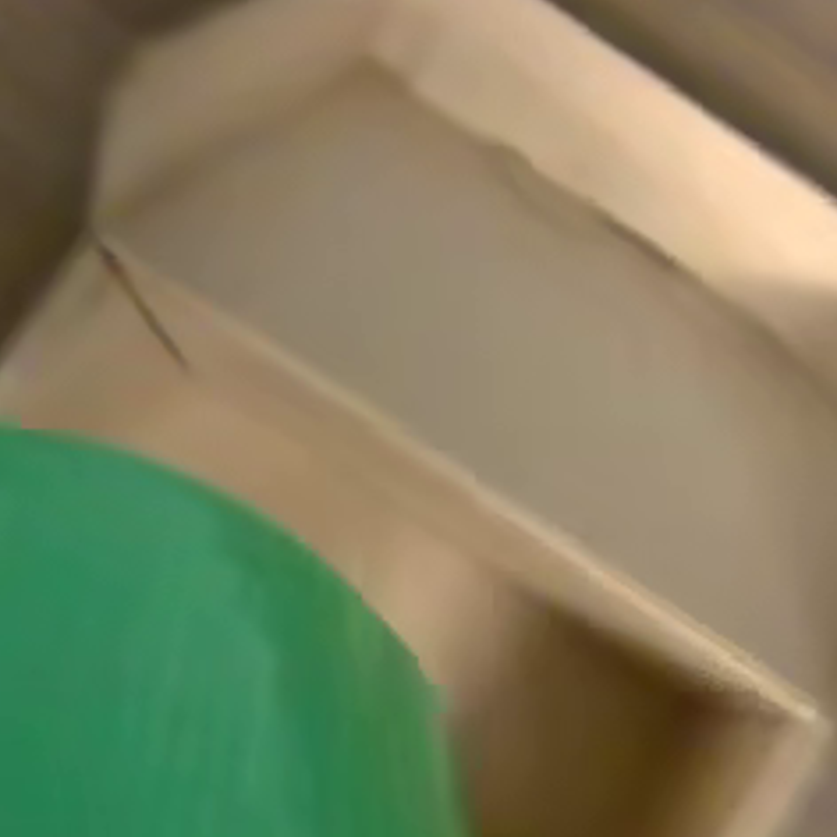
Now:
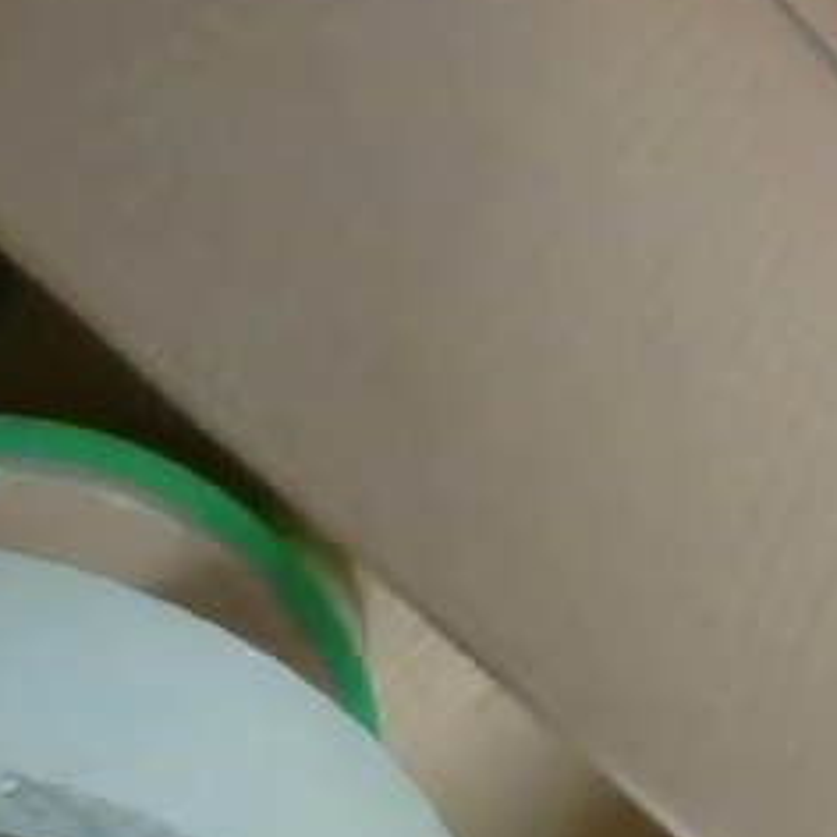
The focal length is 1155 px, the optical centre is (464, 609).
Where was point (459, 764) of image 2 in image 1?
[452, 615]
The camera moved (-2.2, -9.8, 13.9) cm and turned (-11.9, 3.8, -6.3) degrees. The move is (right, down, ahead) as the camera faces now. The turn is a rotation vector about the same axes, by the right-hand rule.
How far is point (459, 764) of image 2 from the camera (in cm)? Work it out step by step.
Same point in image 1: (452, 615)
Lens distortion: small
Corrected for the turn = (452, 615) rotated by (11.9, -3.8, 6.3) degrees = (387, 366)
Shift in y = 366 − 764 = -398 px
Pixels from centre = 366 − 609 = -243 px
Depth = (focal length × move down − pixels from centre × move ahead) / shift = (1155 × (-9.8) − (-243) × 13.9) / (-398) = (-11319 − (-3377.7)) / (-398) = -7941.3 / (-398) = 20.0 cm
